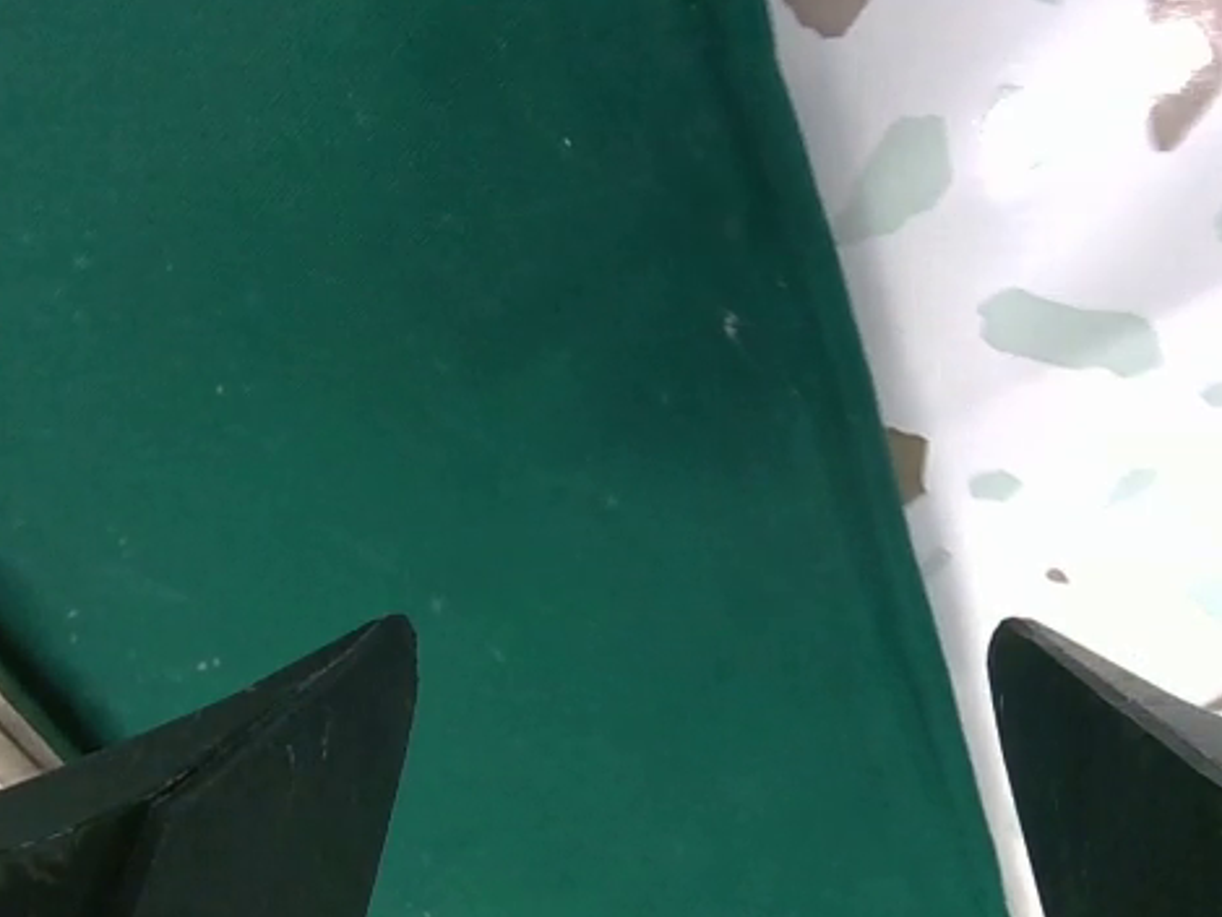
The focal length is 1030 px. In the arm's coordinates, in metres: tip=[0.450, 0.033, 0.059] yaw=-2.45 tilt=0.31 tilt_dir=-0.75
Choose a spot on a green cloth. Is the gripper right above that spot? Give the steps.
Green cloth: pixel (345, 256)
Spot straight below the gripper: (714, 487)
Offset right in the picture ≈ -0.059 m
Offset up in the picture ≈ 0.043 m
Picture right, in the arm's axes = (cos(yaw), sin(yaw)) = (cos(-2.45), sin(-2.45)) = (-0.770, -0.638)
Picture up, in the arm's axes = (-sin(yaw), cos(yaw)) = (0.638, -0.770)
Move = offset right * picture right + offset up * picture up = -0.059 * (-0.770, -0.638) + 0.043 * (0.638, -0.770) = (0.073, 0.005) m
Goal = tip + move = (0.450, 0.033) + (0.073, 0.005) = (0.523, 0.038) m
Distance to move = sqrt(0.073^2 + 0.005^2) = 0.073 m
Lined up (within 0.02 m)? 0.073 >= 0.02, so no
